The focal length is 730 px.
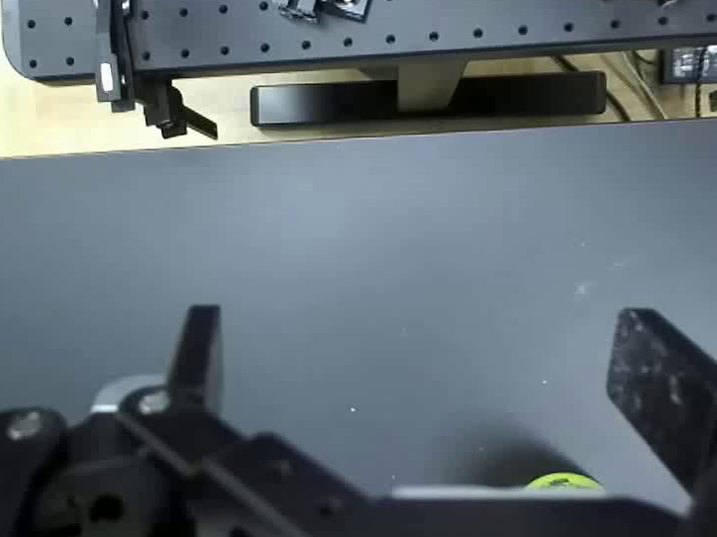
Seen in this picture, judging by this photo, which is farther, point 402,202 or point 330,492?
point 402,202

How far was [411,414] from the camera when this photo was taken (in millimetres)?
569

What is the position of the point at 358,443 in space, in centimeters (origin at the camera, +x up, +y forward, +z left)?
(-13.7, 57.3, 0.1)

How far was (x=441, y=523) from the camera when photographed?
9.0 cm

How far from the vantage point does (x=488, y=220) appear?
1.821 ft

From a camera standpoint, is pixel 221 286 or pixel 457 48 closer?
pixel 457 48

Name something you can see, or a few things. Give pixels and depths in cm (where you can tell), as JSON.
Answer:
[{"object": "mug", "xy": [564, 483]}, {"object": "black table", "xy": [281, 237], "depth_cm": 56.5}]

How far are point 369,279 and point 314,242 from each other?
0.168 feet

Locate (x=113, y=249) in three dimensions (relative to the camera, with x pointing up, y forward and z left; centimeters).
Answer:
(1.5, 57.4, 19.9)

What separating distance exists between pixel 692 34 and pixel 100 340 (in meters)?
0.491

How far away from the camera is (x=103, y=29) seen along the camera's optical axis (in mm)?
502

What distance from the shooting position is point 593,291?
55.5 centimetres

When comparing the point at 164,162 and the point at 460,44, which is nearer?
the point at 460,44

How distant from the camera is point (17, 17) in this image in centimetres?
52.8

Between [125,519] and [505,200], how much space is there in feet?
1.548

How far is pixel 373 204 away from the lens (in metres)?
0.559

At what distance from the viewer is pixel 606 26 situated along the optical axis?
51.1 centimetres

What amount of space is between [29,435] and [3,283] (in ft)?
1.776
